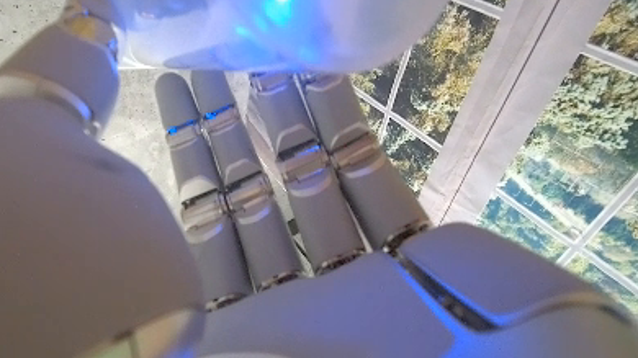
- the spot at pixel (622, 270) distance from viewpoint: 18.9 in
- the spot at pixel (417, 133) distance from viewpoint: 25.5 in
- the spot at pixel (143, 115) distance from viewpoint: 35.4 in
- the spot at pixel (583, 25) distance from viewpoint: 17.4 in
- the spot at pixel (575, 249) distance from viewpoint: 20.2 in
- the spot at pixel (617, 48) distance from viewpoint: 16.9 in
